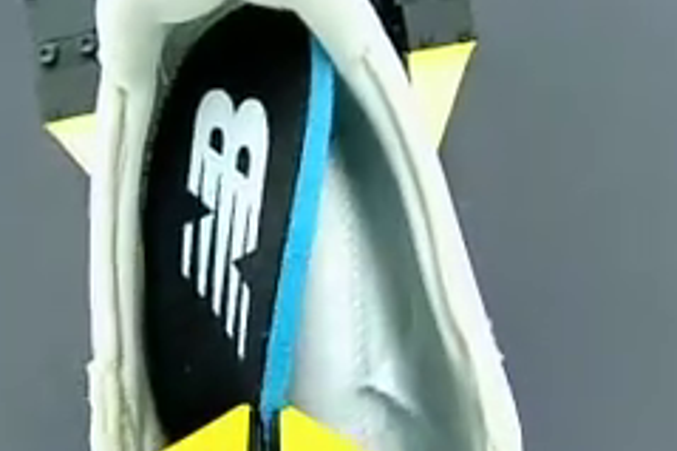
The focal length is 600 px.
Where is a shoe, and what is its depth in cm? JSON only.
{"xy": [279, 259], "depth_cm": 11.2}
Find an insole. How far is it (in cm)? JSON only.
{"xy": [236, 165], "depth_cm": 12.1}
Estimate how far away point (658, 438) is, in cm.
17.4
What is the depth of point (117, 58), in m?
0.109
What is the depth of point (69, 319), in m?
0.201
